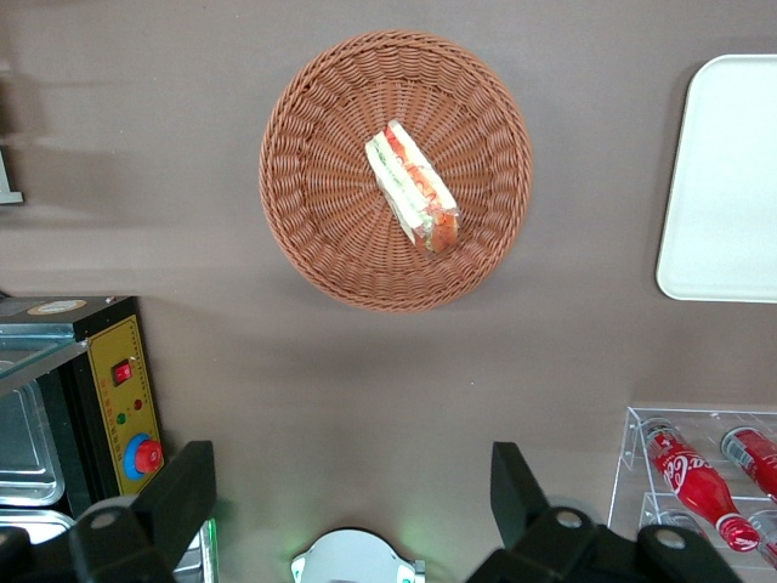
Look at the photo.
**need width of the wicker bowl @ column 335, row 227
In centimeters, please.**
28.9

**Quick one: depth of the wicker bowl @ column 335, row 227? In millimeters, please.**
563

